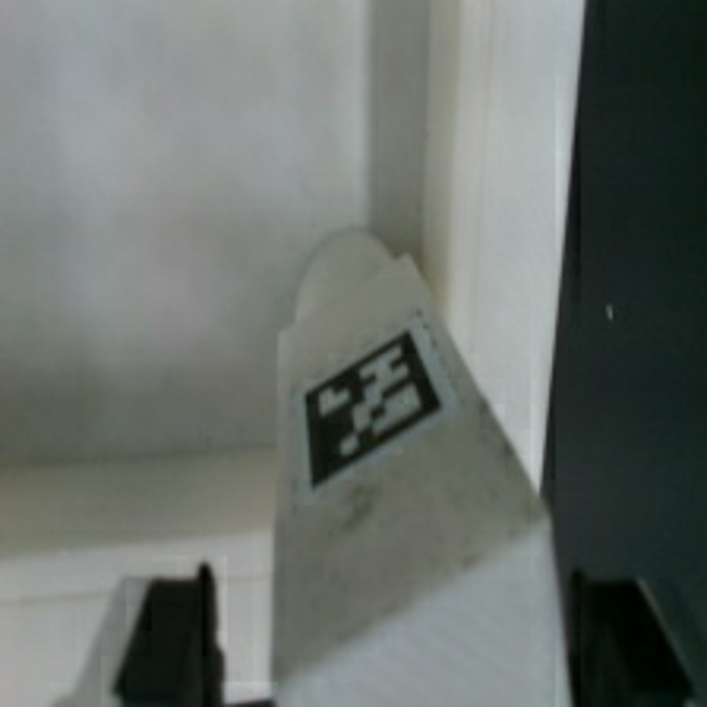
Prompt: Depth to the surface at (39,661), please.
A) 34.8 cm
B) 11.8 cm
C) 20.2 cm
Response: B) 11.8 cm

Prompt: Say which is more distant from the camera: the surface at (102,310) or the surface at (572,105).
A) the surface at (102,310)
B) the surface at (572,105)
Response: A) the surface at (102,310)

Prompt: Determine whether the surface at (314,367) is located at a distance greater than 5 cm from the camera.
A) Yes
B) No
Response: A) Yes

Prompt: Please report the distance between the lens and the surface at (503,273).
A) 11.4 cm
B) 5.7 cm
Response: A) 11.4 cm

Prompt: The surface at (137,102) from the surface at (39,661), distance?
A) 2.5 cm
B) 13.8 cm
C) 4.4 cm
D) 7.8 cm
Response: D) 7.8 cm

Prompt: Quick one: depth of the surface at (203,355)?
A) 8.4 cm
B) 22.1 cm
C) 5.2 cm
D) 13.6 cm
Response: D) 13.6 cm

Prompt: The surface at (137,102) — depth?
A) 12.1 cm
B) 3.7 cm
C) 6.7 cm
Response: A) 12.1 cm

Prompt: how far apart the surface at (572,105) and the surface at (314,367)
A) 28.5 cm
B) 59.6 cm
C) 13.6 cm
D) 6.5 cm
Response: D) 6.5 cm

